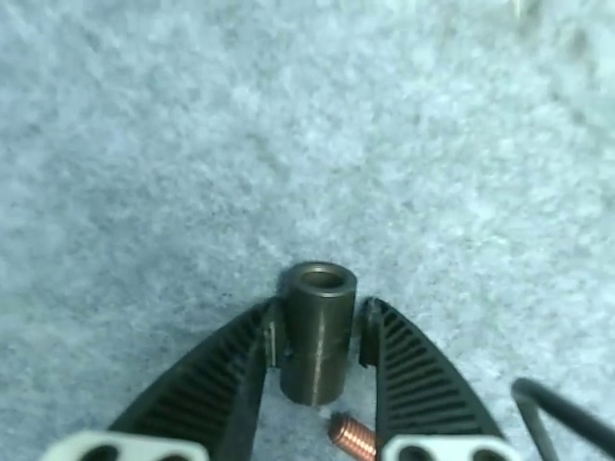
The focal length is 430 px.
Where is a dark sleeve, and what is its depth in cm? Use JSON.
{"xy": [314, 360], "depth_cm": 10.9}
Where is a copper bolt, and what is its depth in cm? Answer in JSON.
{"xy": [351, 437], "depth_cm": 12.9}
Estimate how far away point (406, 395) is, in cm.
8.7
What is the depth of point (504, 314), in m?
0.120
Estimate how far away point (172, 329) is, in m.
0.123
